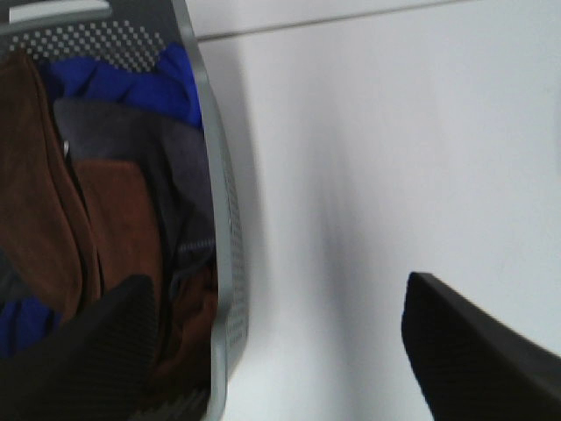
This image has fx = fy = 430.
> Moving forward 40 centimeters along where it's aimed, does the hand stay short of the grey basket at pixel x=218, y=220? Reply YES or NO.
NO
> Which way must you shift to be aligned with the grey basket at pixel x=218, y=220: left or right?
The grey basket at pixel x=218, y=220? left.
